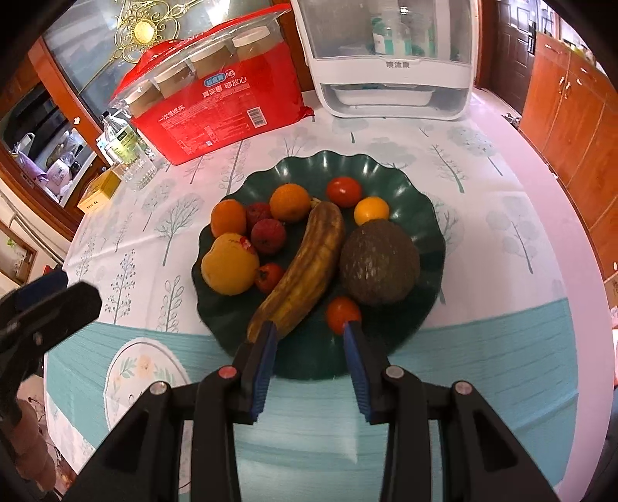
When passing the small red tomato seen at (342, 312) over to the yellow apple, does the object travel rightward in the photo?
No.

If the small red tomato seen at (342, 312) were turned to face the yellow apple, would it be facing to the right or left in the photo?
Left.

